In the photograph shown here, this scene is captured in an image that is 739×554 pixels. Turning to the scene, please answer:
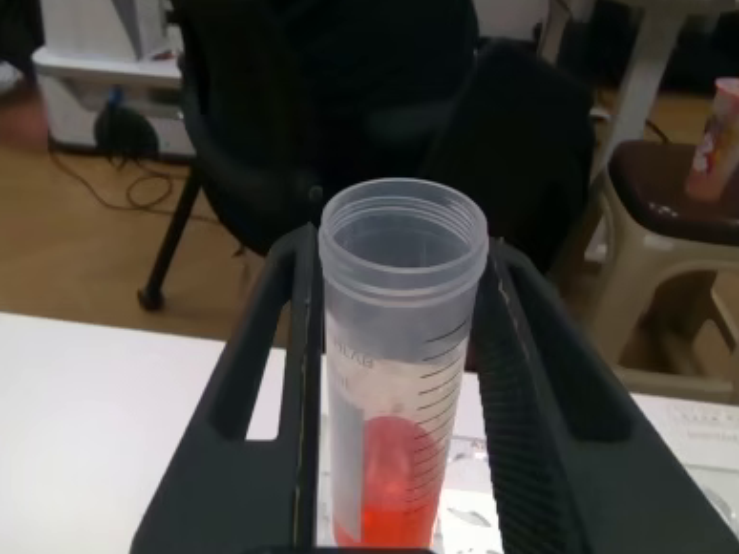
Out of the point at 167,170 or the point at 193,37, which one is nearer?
the point at 193,37

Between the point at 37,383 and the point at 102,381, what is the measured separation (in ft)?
0.11

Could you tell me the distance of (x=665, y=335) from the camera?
1453 mm

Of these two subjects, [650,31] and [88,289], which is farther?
[88,289]

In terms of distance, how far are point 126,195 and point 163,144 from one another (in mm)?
215

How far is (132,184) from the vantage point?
1.80m

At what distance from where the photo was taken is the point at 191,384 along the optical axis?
32.9 centimetres

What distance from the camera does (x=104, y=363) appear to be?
0.34 m

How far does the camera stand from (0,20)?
2.10m

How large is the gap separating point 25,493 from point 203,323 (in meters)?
1.13

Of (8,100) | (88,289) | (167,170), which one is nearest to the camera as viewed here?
(88,289)

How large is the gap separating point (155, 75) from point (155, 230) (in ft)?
1.51

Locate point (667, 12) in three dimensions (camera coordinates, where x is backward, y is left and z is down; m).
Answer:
(-1.281, -0.608, -0.540)

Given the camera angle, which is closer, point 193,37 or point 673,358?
point 193,37

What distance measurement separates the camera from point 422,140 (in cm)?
73.8

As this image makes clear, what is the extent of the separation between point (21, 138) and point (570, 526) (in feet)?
7.44

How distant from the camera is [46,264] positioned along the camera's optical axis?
4.896 ft

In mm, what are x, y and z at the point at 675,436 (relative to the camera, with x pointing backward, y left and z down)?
(-325, -159, 83)

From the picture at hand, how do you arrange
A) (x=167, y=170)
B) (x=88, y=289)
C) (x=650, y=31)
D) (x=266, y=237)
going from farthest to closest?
(x=167, y=170) > (x=88, y=289) > (x=650, y=31) > (x=266, y=237)

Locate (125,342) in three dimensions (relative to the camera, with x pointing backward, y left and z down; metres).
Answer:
(-0.350, 0.140, 0.038)

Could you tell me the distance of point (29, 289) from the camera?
1.42 metres

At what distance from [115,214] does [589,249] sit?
1.23 m

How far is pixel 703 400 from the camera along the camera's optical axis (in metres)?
1.12
